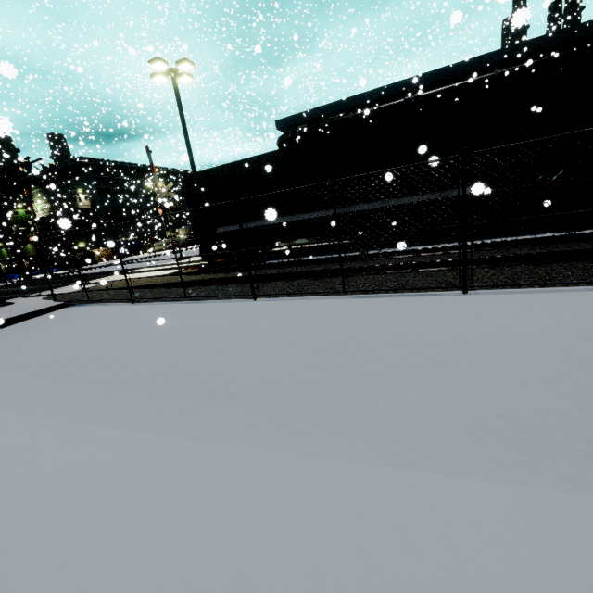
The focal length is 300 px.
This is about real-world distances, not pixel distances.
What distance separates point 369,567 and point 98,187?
56.0 meters

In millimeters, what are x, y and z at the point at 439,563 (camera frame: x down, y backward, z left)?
(1083, -1201, -580)

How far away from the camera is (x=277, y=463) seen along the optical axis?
1823mm

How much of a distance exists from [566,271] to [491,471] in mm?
4470

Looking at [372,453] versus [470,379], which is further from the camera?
[470,379]

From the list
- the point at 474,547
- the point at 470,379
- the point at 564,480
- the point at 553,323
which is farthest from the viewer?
the point at 553,323

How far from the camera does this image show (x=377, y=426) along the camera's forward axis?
2701 mm

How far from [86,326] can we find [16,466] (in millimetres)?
5421

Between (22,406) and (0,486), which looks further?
(22,406)

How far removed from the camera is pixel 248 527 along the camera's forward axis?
4.83 ft

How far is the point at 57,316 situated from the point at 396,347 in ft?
31.2

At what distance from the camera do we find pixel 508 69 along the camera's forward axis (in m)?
19.8

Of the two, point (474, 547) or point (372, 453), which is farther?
point (372, 453)

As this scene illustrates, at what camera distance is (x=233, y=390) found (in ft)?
11.8

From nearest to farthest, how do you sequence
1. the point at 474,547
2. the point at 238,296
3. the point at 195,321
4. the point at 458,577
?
the point at 458,577
the point at 474,547
the point at 195,321
the point at 238,296

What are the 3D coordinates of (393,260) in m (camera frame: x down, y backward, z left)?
(-0.98, -8.14, -2.66)

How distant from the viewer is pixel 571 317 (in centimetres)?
349

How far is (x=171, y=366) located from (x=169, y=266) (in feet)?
47.8

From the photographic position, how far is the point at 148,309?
7.41 metres

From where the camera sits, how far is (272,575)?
125 centimetres

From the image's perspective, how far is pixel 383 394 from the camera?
300 cm

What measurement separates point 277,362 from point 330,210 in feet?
26.7

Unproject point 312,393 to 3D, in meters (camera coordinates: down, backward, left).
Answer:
(1.06, -3.25, -0.18)
